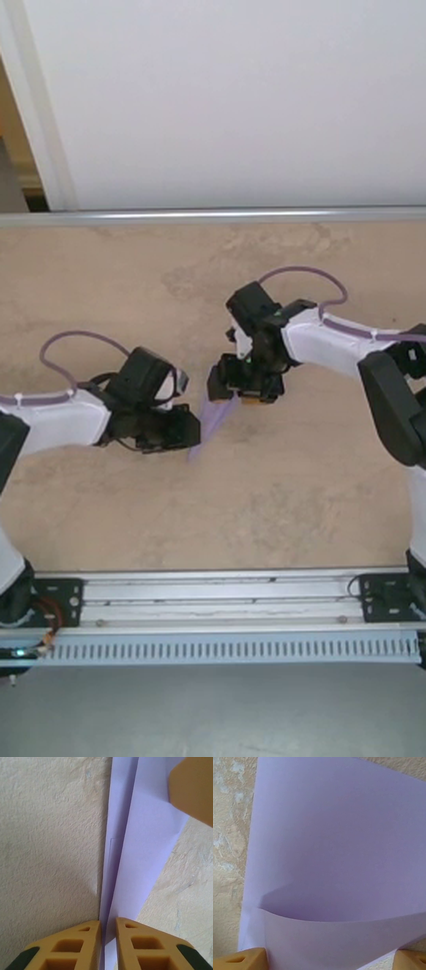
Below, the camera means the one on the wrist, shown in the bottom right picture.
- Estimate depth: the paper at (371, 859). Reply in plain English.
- It's 79 mm away.
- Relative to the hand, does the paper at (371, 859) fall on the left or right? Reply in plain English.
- right
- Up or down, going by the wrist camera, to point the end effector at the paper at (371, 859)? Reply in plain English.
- Needs to go up.
